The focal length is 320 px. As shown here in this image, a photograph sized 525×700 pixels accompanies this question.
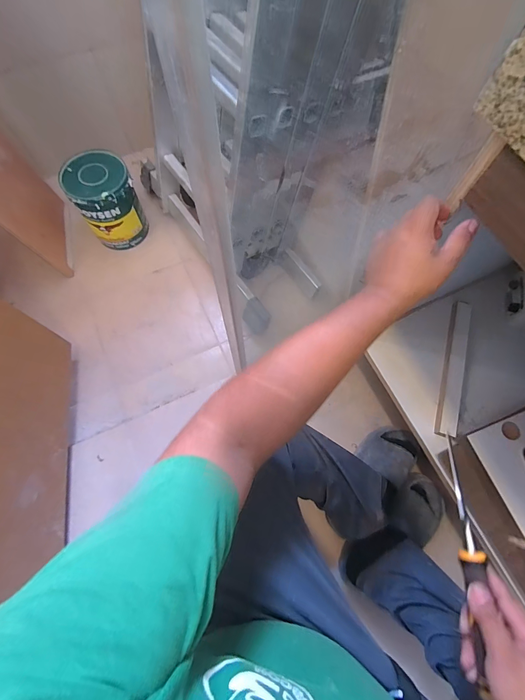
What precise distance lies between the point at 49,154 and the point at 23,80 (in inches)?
7.67

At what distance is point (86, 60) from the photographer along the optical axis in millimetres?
1104

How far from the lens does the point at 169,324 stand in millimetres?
967

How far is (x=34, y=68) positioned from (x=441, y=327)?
56.30 inches

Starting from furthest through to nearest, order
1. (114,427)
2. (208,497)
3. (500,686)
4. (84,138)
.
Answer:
(84,138) → (114,427) → (500,686) → (208,497)

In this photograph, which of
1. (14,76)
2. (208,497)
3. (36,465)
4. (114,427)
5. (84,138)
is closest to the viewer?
(208,497)

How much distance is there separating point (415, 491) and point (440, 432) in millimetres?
174

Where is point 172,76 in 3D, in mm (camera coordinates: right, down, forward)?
(-220, -663, 772)

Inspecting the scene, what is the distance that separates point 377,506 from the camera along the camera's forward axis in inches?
24.95

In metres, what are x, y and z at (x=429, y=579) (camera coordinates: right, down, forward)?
(0.308, 0.425, 0.588)

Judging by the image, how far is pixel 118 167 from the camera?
880 mm

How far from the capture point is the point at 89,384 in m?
0.884

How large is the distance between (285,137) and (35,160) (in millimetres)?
943

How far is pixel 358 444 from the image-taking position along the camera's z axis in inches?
31.89

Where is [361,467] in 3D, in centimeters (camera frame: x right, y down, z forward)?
(20.6, 24.4, 66.3)

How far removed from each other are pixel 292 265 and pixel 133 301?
1.668 ft

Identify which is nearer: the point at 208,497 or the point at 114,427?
the point at 208,497

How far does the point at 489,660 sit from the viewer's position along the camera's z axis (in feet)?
1.045

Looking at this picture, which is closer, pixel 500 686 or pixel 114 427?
pixel 500 686

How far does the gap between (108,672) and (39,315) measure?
1.018 metres

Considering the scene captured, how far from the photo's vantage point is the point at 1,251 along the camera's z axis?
38.76 inches

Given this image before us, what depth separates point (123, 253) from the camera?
3.380ft

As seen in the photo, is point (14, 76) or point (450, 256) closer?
point (450, 256)
